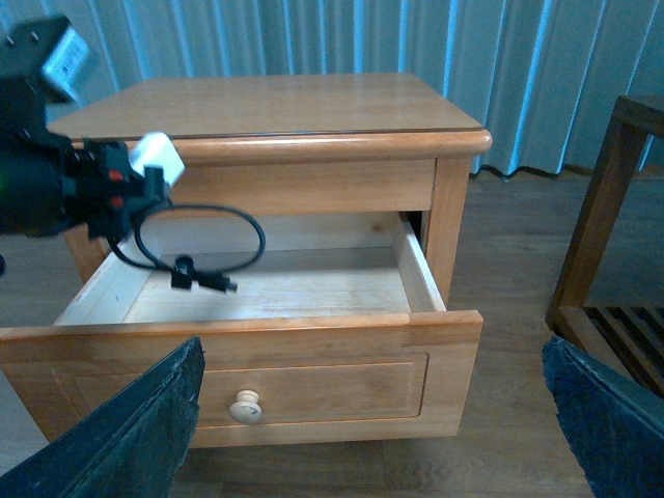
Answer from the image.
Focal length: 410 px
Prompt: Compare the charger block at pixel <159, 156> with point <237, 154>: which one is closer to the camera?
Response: charger block at pixel <159, 156>

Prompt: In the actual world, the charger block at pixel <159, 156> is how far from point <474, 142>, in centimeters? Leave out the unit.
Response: 29.4

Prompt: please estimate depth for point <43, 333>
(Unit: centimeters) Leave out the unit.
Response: 30.4

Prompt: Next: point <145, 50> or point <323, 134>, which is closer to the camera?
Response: point <323, 134>

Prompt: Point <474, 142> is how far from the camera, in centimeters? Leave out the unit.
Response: 41.1

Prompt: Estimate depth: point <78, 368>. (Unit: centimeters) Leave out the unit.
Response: 31.8

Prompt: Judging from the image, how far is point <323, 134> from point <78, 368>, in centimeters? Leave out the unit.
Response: 29.5

